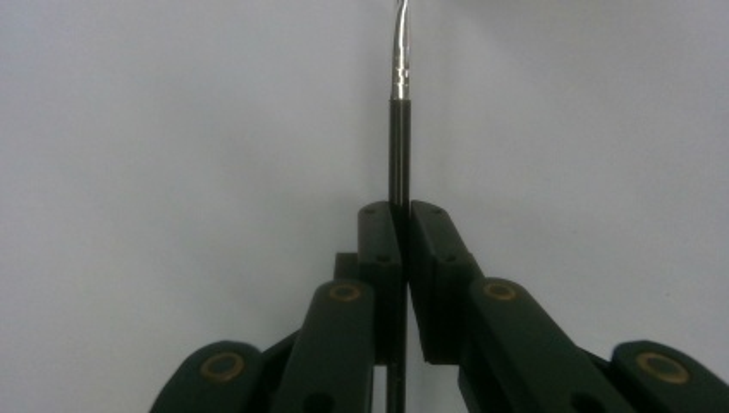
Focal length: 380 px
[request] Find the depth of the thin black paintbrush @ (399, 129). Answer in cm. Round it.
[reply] 10 cm
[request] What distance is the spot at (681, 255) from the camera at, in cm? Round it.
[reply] 13 cm
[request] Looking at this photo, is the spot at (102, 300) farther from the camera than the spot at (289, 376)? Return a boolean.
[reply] true
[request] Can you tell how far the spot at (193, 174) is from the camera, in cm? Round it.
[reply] 13 cm
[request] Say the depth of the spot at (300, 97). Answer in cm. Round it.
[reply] 13 cm
